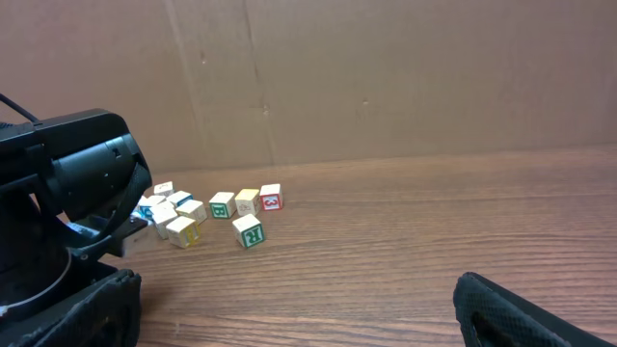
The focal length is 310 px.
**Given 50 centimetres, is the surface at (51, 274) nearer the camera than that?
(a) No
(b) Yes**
(b) Yes

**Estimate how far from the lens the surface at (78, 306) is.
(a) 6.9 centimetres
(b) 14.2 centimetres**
(a) 6.9 centimetres

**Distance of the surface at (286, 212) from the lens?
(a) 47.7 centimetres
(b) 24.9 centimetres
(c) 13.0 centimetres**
(a) 47.7 centimetres

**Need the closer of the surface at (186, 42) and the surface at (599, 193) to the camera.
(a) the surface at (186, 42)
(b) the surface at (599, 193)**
(b) the surface at (599, 193)

